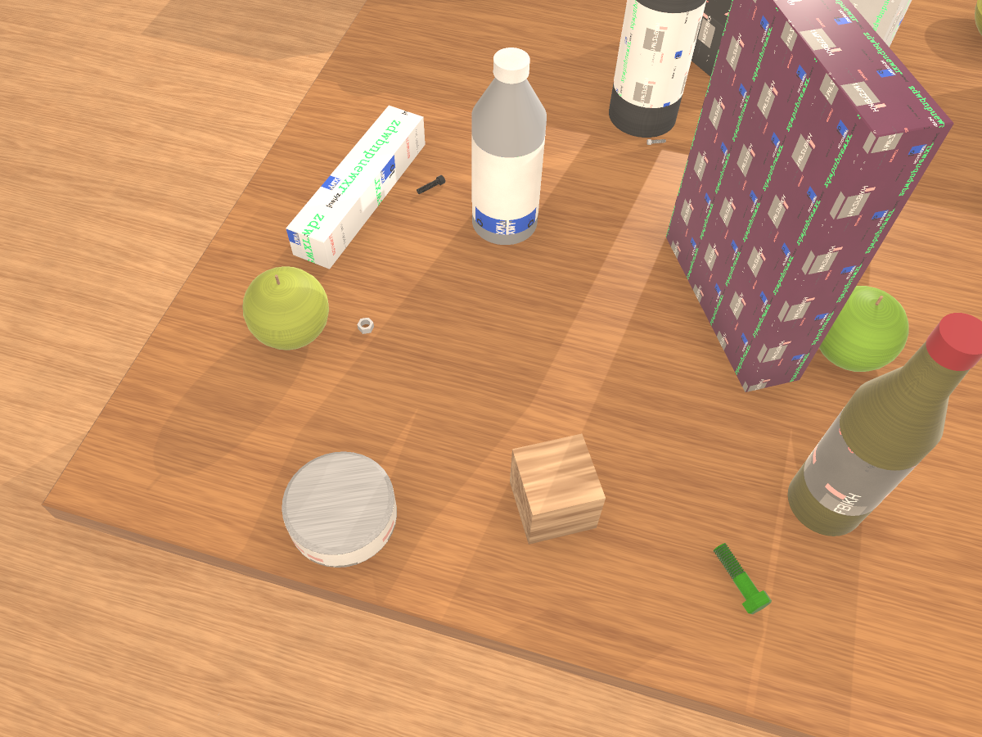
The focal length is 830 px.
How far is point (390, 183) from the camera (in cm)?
85.2
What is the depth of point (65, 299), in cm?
173.2
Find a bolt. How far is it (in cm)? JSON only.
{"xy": [431, 184], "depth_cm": 85.5}
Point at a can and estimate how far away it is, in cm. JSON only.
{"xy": [340, 508], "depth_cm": 62.2}
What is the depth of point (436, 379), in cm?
73.0
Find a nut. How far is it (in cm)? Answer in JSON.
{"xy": [365, 322], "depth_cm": 75.9}
